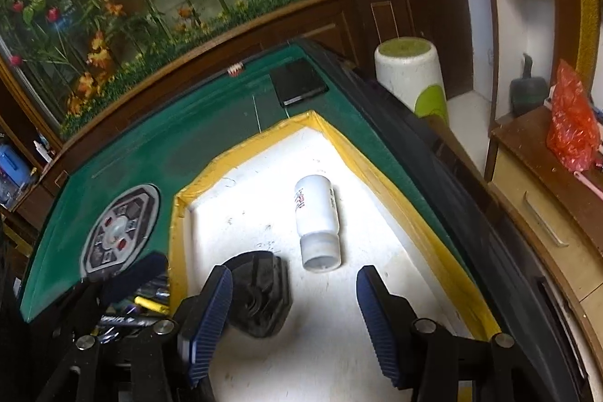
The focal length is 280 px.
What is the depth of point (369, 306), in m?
0.099
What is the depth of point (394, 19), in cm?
108.8
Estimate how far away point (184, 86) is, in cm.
120.3
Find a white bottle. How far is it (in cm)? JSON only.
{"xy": [317, 222], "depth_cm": 21.4}
